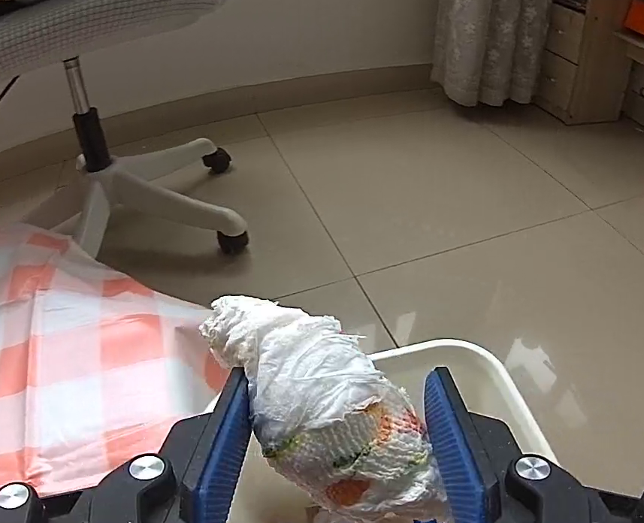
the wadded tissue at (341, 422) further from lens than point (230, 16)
no
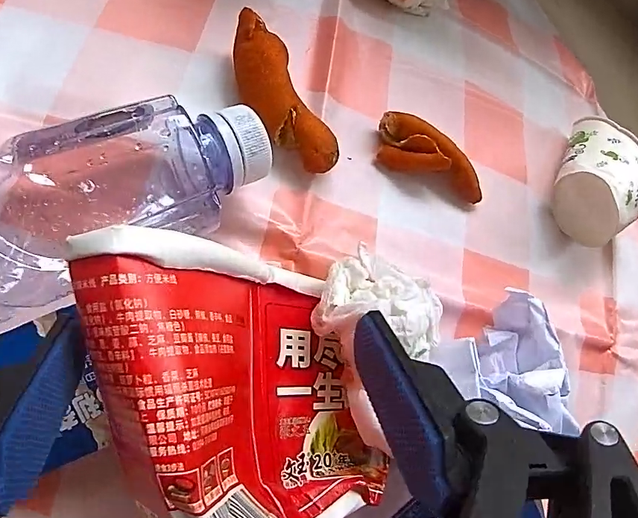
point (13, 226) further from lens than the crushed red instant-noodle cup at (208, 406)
yes
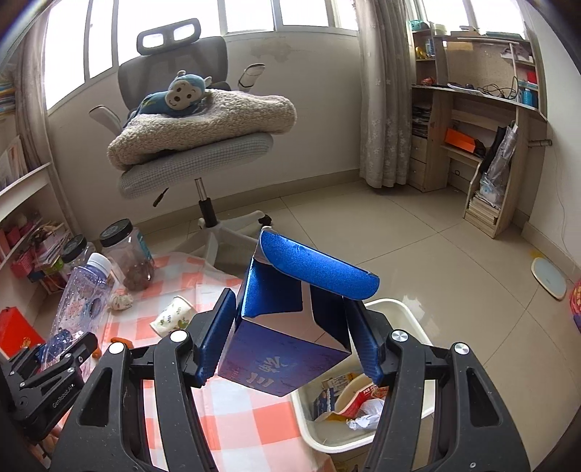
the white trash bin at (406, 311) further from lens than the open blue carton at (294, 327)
yes
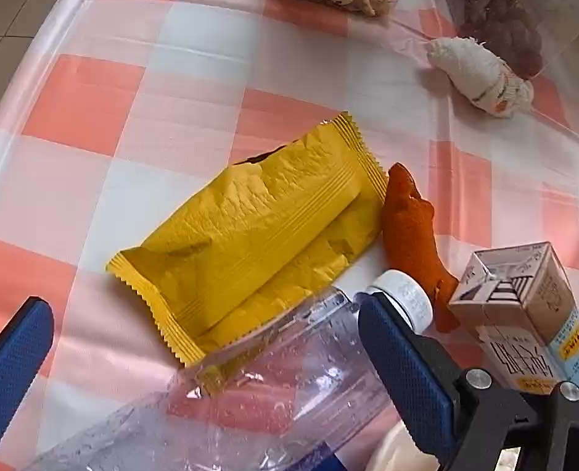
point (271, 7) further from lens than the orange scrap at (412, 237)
yes
